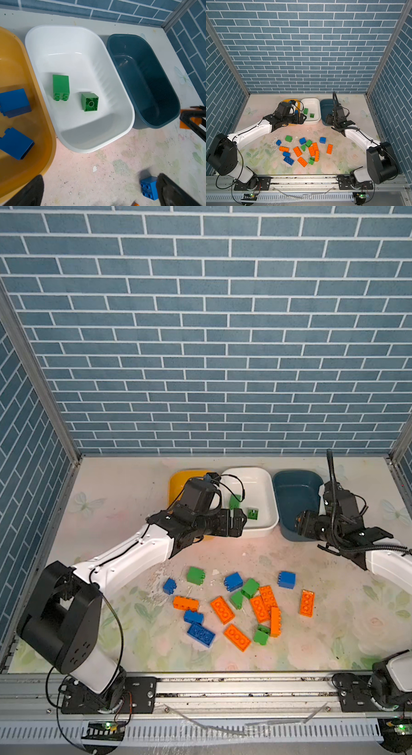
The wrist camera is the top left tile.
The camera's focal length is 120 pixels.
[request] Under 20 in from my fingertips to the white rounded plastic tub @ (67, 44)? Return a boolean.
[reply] True
